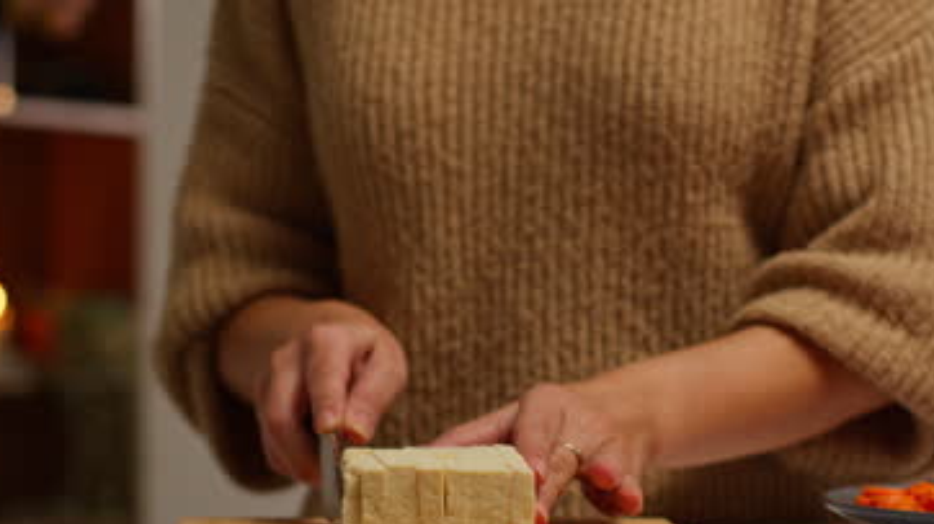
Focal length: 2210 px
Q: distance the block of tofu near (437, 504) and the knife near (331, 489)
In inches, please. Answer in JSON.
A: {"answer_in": 5.3}
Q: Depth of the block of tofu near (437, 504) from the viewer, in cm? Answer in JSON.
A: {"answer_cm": 112.9}
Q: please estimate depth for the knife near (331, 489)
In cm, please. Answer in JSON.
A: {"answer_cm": 124.9}
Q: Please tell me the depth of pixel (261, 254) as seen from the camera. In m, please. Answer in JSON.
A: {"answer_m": 1.598}
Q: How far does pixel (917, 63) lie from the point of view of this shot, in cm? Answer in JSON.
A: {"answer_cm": 138.0}
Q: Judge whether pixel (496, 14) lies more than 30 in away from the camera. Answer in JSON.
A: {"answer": true}
